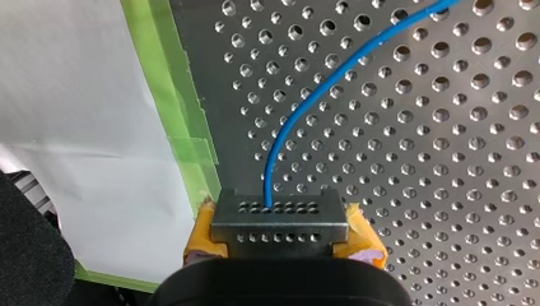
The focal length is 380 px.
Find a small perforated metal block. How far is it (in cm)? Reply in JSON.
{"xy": [293, 230], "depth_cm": 11.2}
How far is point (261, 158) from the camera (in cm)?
30.4
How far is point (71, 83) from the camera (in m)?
0.34
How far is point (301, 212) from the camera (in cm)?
11.9
